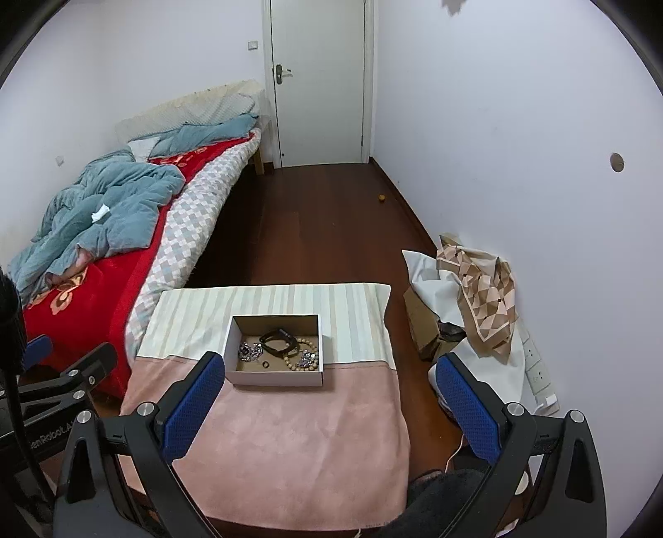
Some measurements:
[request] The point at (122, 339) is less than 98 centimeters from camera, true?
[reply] Yes.
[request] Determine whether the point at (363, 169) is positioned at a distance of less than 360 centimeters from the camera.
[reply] Yes.
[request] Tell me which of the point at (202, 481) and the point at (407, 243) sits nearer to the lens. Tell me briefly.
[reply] Closer: the point at (202, 481)
